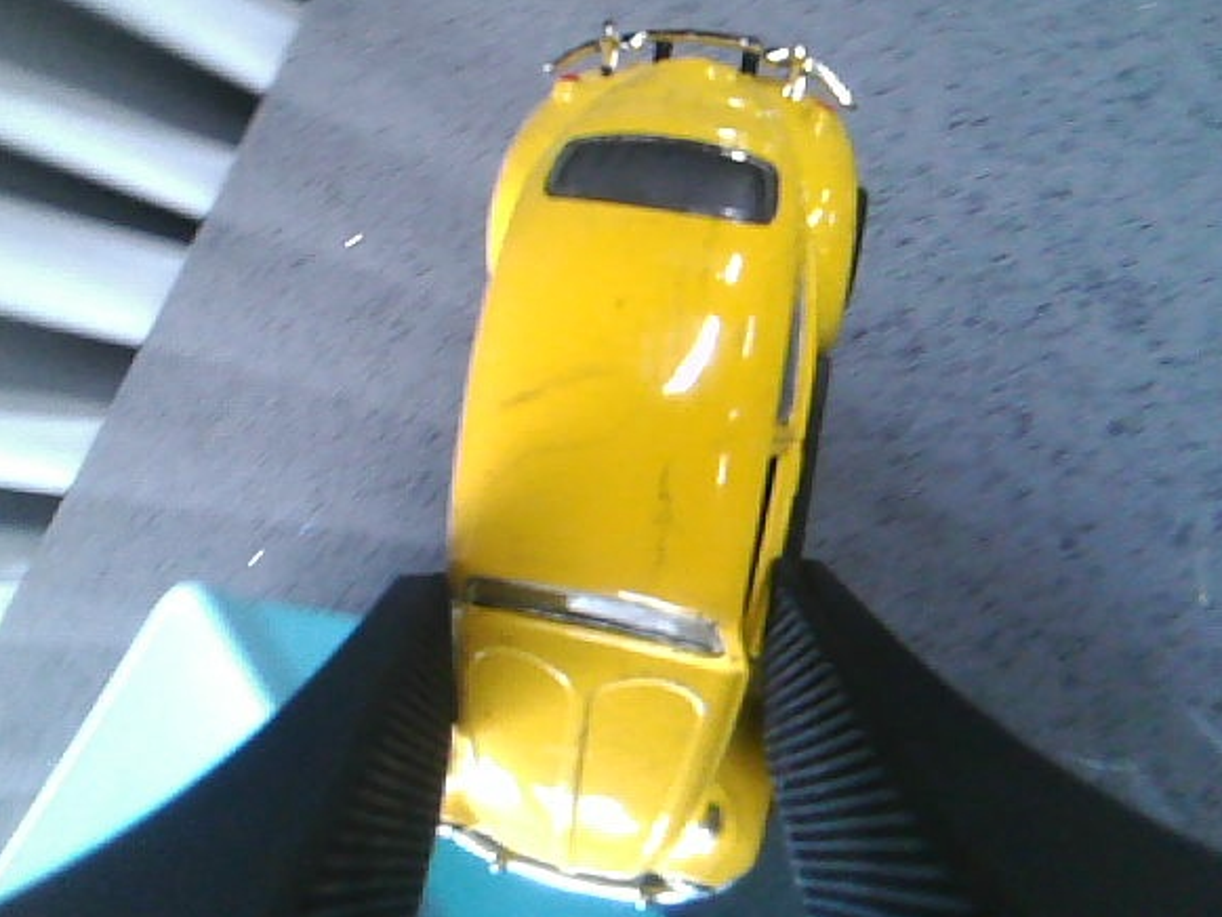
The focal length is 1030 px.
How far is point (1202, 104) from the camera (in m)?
0.268
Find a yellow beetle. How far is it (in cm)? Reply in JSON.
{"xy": [680, 211], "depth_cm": 11.0}
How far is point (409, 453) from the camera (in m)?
0.422
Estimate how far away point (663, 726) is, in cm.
10.6
